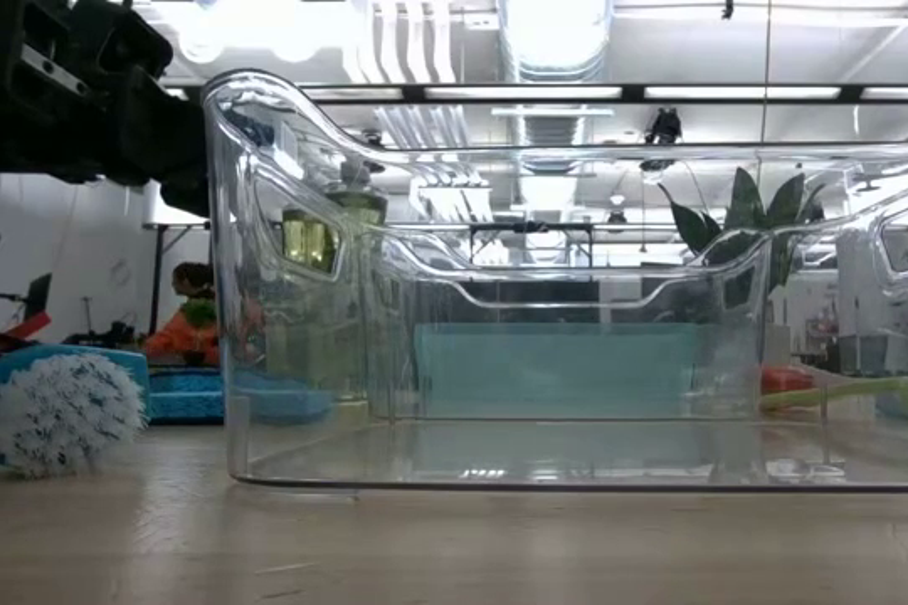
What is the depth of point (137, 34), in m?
0.36
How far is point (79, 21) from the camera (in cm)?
34.9
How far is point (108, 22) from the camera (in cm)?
34.8
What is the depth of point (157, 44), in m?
0.38
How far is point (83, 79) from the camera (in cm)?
33.7
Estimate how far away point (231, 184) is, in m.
0.45
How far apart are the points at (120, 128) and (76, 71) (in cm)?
5.7
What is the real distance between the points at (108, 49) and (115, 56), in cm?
0.6
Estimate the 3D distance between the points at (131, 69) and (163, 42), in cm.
7.1
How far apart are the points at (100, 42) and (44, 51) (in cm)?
5.1
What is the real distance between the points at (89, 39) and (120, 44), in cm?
1.5
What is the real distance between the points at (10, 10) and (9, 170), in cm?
13.5
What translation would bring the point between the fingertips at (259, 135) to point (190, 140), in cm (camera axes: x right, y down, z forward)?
-3.5, 0.8, -1.6
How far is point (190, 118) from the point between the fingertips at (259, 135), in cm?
4.0
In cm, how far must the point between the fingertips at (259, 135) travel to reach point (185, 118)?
4.3
